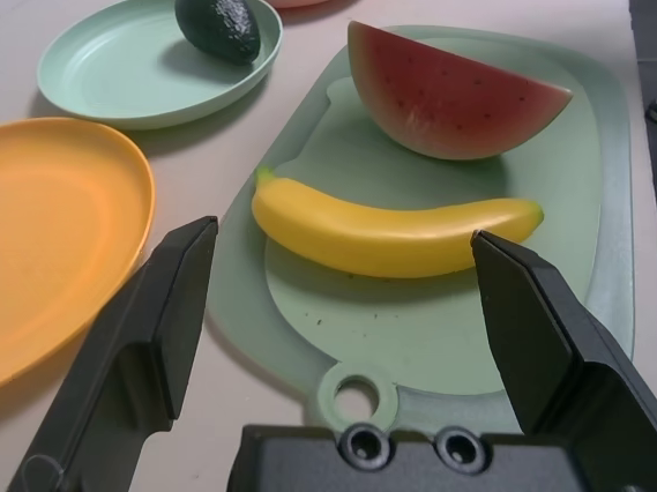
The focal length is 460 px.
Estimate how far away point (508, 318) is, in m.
0.10
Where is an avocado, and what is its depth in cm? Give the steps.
Location: (216, 19)
Opposite edges: (188, 40), (247, 5)
Size in the image = √((247 - 188)² + (40 - 5)²) = 69 px
Physical size ≈ 5.4 cm
Depth = focal length · physical size / size in the image = 460 · 5.4 / 69 = 36.0 cm
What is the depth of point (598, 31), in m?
0.37
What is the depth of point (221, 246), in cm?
24.7
